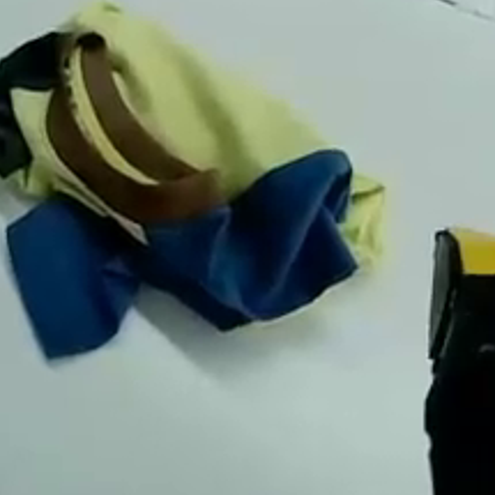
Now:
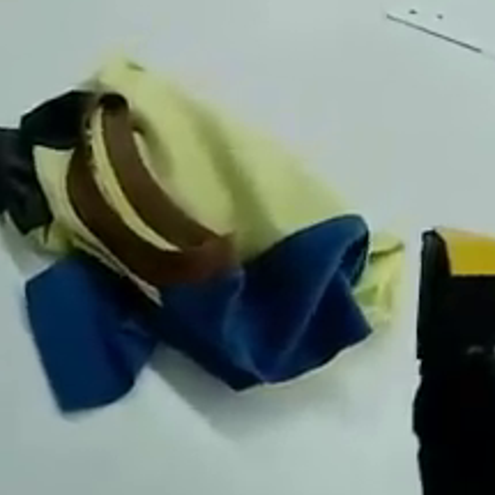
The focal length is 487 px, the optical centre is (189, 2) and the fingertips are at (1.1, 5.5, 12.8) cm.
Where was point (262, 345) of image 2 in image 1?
[249, 283]
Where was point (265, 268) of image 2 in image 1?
[249, 204]
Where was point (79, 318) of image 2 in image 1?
[62, 262]
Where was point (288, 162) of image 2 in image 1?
[269, 101]
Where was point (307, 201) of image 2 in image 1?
[289, 137]
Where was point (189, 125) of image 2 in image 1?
[169, 64]
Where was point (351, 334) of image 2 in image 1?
[337, 271]
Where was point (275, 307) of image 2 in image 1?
[260, 244]
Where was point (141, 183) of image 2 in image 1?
[121, 119]
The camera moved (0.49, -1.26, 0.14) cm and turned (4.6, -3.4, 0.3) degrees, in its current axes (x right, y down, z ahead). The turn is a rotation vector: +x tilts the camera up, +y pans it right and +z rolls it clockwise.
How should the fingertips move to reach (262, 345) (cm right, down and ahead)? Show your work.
Same point in image 1: (249, 283)
Lens distortion: too large to triangulate
Depth by eye ≈ 16.9 cm
Right of the camera ≈ 3.1 cm
Down from the camera ≈ 14.7 cm
Offset = (right, down, depth) - fingertips = (3.1, 14.7, 16.9) - (1.1, 5.5, 12.8) = (2.0, 9.2, 4.1) cm
Would the fingertips close on that exact spot? no
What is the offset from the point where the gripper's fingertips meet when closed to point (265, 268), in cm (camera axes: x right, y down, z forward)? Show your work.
Same point in image 1: (249, 204)
Lens distortion: too large to triangulate
Depth by eye ≈ 19.0 cm
Right of the camera ≈ 3.4 cm
Down from the camera ≈ 11.7 cm
Offset = (right, down, depth) - fingertips = (3.4, 11.7, 19.0) - (1.1, 5.5, 12.8) = (2.3, 6.2, 6.2) cm
Would the fingertips close on that exact spot? no
